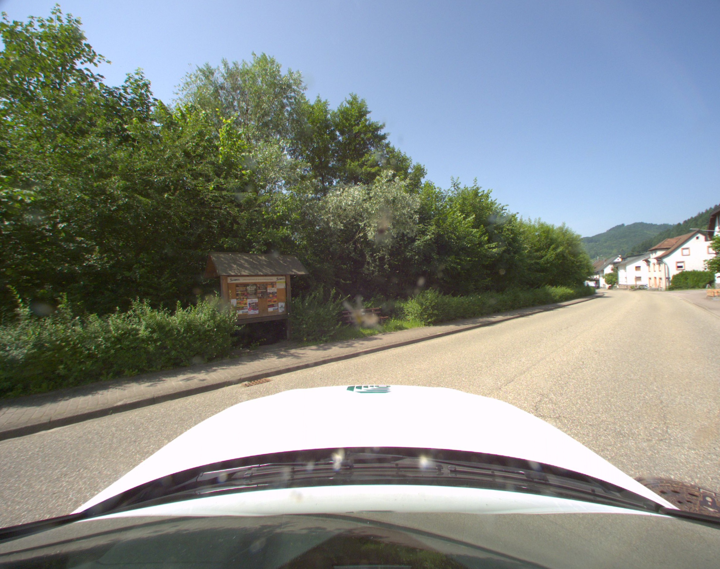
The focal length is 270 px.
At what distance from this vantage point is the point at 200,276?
25.9ft

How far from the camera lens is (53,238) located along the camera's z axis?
575 centimetres

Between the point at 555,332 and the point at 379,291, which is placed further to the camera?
the point at 379,291

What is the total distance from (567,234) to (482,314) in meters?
27.3

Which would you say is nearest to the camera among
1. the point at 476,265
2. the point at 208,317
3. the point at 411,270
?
the point at 208,317

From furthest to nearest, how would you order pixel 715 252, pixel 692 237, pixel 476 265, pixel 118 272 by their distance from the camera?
1. pixel 692 237
2. pixel 715 252
3. pixel 476 265
4. pixel 118 272

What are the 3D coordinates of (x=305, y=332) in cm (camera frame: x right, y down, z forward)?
(-178, 144, 803)

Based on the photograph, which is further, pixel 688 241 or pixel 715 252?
pixel 688 241

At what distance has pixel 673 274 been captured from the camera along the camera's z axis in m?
56.1

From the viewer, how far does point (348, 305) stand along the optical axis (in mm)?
11694

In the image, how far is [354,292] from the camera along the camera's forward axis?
1397cm

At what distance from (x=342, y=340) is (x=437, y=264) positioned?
23.5 ft

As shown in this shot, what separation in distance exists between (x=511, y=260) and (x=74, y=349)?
2207 cm

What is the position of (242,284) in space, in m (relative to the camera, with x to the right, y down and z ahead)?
(-3.49, 0.05, 7.65)

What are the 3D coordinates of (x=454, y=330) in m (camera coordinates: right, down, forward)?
(3.38, 1.78, 10.16)

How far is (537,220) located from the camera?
3281 cm

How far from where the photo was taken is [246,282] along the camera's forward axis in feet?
25.3

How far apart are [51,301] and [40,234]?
6.01 feet

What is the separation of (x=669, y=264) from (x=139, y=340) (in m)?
85.5

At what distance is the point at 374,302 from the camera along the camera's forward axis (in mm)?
12433

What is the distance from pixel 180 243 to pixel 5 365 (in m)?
4.44

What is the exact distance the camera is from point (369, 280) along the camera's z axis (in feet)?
45.9

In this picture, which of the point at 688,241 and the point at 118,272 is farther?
the point at 688,241
